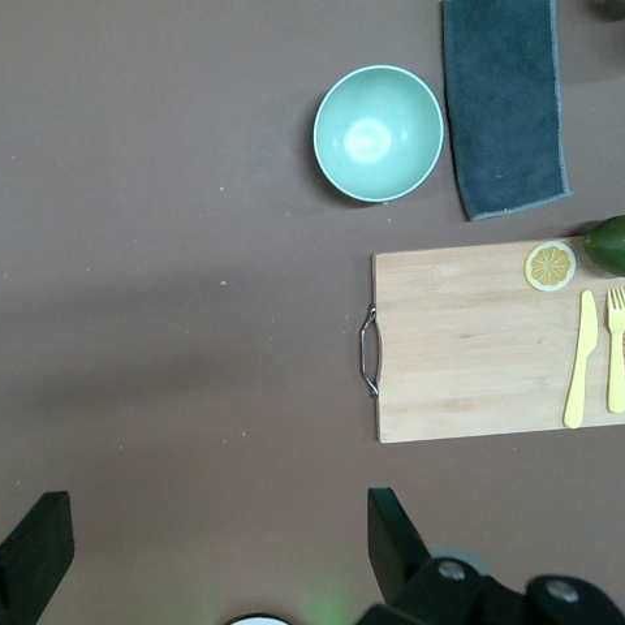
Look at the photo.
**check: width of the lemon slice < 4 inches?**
yes

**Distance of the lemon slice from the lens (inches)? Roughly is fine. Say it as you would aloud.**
twenty-three inches

